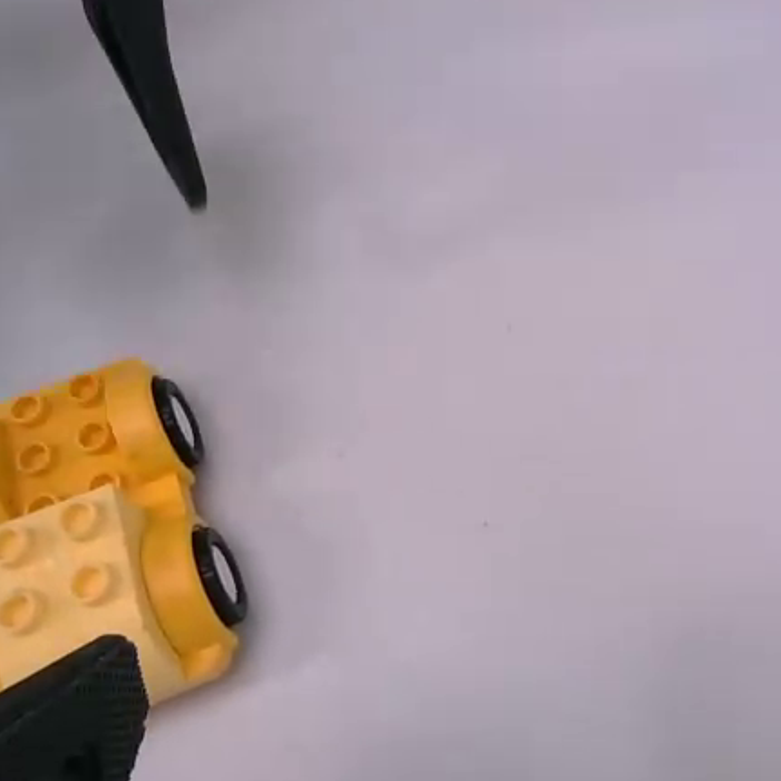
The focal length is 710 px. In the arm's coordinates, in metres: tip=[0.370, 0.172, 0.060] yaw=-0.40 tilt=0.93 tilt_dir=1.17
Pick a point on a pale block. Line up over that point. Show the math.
Pale block: at (73, 577)
Spot straight below the gripper: (484, 723)
Offset right in the image: about -0.089 m
Offset up in the image: about 0.026 m
Image right, in the arm's axes = (cos(yaw), sin(yaw)) = (cos(-0.40), sin(-0.40)) = (0.921, -0.389)
Image up, in the arm's axes = (-sin(yaw), cos(yaw)) = (0.389, 0.921)
Move = offset right * image right + offset up * image up = -0.089 * (0.921, -0.389) + 0.026 * (0.389, 0.921) = (-0.072, 0.059) m
New position = tip + move = (0.370, 0.172) + (-0.072, 0.059) = (0.298, 0.231) m
Length of the move = sqrt((-0.072)^2 + 0.059^2) = 0.093 m
Lined up to begin with (within 0.02 m)? 0.093 >= 0.02, so no
